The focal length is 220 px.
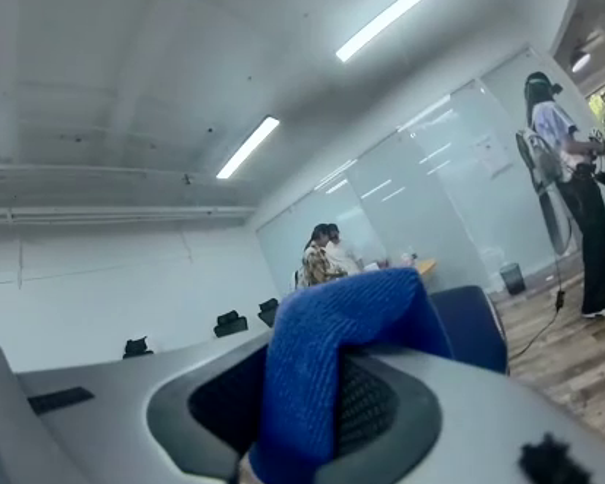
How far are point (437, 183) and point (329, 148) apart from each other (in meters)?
1.69

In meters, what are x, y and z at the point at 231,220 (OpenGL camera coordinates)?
(-1.434, 0.430, -4.303)

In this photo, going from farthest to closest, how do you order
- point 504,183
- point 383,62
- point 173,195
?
point 173,195, point 383,62, point 504,183

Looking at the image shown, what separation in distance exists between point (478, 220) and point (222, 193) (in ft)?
14.13

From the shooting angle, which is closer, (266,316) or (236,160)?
(236,160)

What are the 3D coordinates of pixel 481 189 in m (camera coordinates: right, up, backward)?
(2.109, 0.576, -2.108)

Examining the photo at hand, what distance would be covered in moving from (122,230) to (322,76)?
12.813 ft

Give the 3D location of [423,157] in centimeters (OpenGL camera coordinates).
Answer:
(154.7, 105.9, -246.2)

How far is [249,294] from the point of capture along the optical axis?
3879mm

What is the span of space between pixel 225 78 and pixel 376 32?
192.4 cm

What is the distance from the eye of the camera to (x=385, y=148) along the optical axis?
107.80 inches

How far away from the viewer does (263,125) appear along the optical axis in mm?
2287

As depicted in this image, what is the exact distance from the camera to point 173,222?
3.52 m

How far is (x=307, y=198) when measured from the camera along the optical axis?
11.769 feet

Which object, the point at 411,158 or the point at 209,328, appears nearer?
the point at 411,158

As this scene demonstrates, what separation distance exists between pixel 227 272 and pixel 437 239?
10.918 ft

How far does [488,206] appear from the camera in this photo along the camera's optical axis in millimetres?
2082

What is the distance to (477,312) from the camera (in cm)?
71.1

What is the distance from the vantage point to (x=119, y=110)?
2.05 metres

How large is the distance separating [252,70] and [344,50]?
1.37m

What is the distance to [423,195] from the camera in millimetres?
2529

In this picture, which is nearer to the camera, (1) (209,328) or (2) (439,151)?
(2) (439,151)

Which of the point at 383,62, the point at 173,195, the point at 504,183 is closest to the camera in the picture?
the point at 504,183
